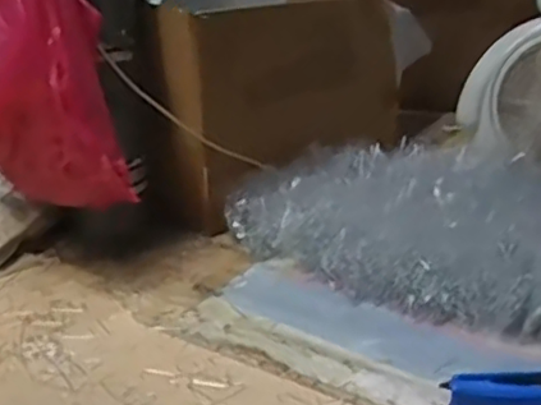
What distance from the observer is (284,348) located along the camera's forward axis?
2.138 feet

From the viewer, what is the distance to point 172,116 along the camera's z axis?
2.585ft

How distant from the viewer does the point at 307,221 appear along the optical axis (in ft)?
2.548

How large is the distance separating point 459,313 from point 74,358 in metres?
0.345

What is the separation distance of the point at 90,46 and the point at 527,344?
19.11 inches

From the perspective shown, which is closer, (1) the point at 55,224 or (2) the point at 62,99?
(2) the point at 62,99

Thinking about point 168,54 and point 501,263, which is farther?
point 168,54

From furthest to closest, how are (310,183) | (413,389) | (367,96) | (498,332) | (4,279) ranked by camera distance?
(367,96)
(310,183)
(4,279)
(498,332)
(413,389)

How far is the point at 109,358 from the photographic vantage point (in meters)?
0.647

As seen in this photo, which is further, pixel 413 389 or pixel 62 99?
pixel 62 99

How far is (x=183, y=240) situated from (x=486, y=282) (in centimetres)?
34.0

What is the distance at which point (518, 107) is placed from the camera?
99.3 cm

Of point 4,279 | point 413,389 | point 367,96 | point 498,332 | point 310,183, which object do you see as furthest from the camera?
point 367,96

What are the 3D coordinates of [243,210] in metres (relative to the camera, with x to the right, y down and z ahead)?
(-0.029, 0.008, 0.832)

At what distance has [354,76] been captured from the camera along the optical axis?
1049mm

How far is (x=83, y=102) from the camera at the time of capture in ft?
2.277

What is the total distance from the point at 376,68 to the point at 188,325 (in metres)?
0.513

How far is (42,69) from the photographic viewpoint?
0.678 metres

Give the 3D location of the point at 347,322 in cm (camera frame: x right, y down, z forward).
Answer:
(7.3, 11.2, 70.1)

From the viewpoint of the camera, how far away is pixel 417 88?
1496 mm

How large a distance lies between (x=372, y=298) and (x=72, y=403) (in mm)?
291

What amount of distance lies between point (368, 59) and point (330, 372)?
1.779ft

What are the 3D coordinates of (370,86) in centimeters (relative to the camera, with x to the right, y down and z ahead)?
(14.5, -16.9, 105.9)
